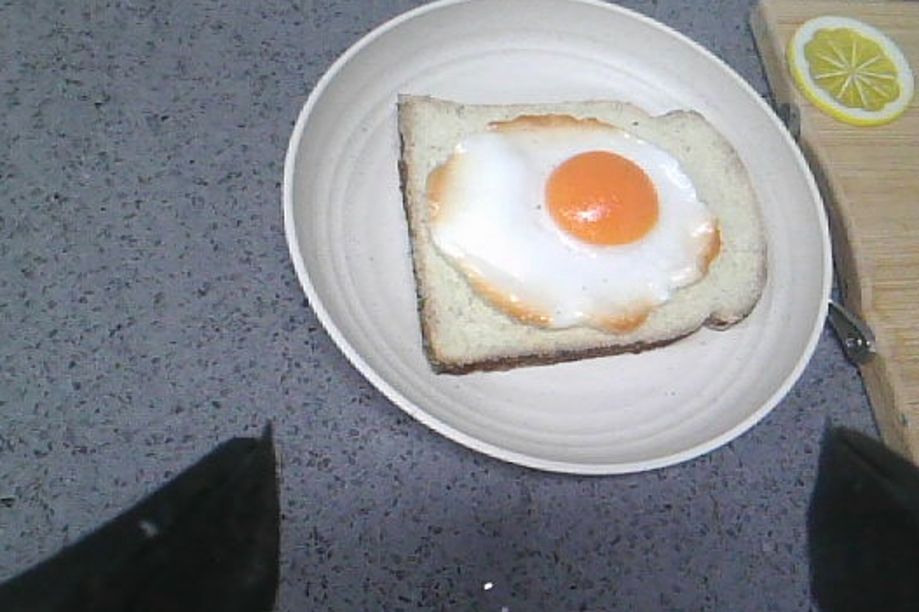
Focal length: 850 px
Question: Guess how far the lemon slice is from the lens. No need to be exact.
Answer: approx. 38 cm

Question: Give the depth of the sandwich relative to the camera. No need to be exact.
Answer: approx. 30 cm

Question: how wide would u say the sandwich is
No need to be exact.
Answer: approx. 13 cm

